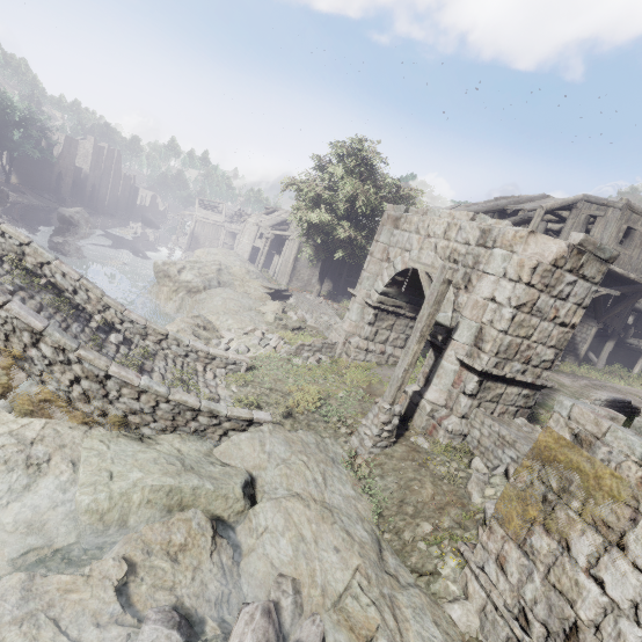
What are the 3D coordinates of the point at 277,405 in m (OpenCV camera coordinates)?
(-1.35, 2.60, 11.28)

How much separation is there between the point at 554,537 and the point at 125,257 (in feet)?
140

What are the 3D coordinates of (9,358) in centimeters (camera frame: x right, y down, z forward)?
(-615, 75, 711)

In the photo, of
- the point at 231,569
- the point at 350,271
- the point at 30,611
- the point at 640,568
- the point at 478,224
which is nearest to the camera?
the point at 640,568

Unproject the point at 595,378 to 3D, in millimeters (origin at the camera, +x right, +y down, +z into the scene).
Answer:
(15019, 3186, 20747)

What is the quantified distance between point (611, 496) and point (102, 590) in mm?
6748

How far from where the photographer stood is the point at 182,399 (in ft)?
28.1

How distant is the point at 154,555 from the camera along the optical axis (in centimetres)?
553

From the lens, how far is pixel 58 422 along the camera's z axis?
303 inches

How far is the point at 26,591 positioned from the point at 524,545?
270 inches

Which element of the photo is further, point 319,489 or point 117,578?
point 319,489

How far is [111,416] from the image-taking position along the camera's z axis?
8.13 meters

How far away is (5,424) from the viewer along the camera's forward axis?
717 cm

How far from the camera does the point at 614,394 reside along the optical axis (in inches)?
676

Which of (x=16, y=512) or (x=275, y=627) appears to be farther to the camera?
(x=16, y=512)

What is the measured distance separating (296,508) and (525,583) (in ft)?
12.4

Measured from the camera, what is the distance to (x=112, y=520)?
6.13 meters

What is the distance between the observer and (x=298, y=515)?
6.82m

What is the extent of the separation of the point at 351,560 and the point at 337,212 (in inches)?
1052

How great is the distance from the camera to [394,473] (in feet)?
28.0

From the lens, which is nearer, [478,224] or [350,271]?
[478,224]

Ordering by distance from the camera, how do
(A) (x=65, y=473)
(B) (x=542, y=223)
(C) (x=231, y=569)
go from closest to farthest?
(C) (x=231, y=569) → (A) (x=65, y=473) → (B) (x=542, y=223)

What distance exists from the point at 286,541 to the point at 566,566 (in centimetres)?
416
